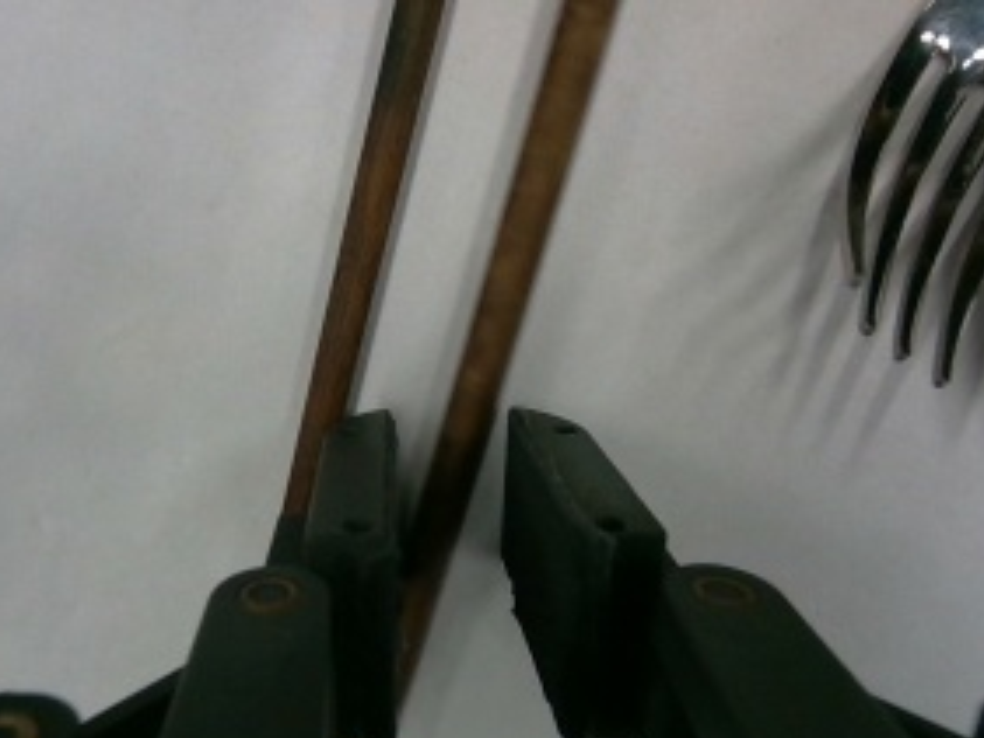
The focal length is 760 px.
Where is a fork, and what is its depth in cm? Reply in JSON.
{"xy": [968, 36], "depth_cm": 9.5}
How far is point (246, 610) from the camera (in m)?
0.063
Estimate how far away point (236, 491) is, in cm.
11.2
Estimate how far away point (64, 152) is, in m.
0.107
